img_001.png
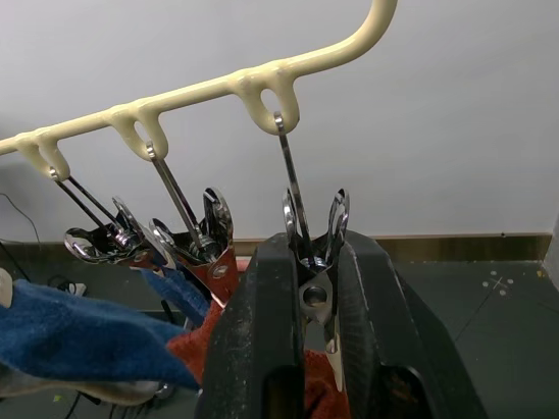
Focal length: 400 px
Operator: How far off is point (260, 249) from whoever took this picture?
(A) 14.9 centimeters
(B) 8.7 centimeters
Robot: B
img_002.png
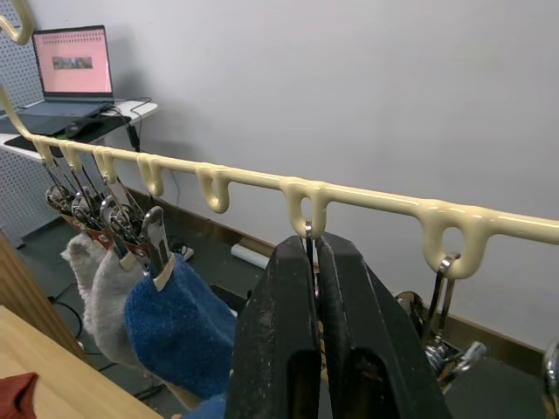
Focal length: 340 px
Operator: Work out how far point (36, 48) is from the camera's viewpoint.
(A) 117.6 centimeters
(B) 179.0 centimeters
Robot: A
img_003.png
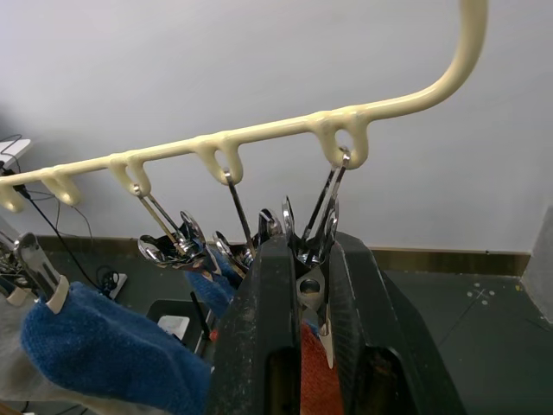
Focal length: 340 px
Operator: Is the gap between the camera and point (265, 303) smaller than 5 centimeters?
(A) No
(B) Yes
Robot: A
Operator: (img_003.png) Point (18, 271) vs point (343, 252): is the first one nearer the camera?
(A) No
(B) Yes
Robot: A
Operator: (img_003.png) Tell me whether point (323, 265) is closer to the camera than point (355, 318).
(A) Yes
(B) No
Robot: B
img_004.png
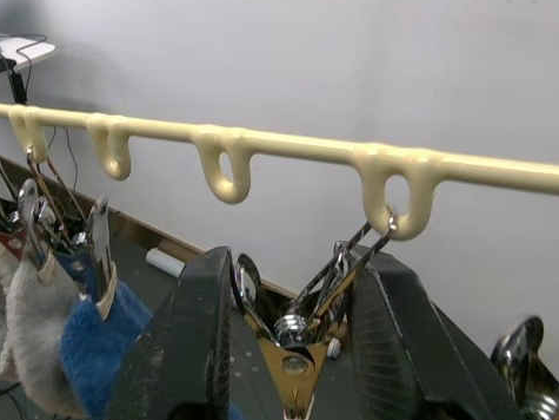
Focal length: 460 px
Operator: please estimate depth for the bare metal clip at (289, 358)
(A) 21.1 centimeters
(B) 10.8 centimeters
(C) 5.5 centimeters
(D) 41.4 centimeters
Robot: B
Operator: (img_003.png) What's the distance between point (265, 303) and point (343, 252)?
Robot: 2.5 centimeters
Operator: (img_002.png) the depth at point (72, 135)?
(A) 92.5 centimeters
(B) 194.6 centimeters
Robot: A
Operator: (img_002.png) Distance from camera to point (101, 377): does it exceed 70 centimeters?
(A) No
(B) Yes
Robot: A
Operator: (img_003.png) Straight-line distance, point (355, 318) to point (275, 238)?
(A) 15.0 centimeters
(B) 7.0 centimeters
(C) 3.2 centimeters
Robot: C
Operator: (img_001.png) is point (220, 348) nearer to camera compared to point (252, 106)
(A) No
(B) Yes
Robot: B
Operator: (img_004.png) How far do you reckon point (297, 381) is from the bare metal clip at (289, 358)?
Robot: 0.9 centimeters
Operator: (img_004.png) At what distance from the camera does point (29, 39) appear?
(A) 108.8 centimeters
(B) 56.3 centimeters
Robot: A
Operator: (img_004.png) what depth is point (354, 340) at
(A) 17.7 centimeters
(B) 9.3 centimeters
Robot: B
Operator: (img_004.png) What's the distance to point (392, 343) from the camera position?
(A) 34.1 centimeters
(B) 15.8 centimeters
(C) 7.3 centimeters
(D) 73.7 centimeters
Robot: C
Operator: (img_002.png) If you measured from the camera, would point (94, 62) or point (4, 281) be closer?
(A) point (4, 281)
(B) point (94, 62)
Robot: A
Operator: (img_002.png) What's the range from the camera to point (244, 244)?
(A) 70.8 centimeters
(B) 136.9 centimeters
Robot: B
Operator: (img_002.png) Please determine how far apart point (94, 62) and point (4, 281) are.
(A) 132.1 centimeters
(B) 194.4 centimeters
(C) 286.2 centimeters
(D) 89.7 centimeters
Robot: D
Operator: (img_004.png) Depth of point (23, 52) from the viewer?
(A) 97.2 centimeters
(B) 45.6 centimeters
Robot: A
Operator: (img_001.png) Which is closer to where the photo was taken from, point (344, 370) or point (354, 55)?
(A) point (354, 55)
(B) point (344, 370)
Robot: B
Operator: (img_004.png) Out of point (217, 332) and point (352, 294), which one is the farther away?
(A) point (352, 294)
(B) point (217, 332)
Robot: A
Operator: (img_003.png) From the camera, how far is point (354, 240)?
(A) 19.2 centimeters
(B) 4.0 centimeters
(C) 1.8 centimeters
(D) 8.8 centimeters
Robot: D
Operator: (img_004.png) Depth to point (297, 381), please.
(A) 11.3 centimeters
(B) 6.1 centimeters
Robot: A
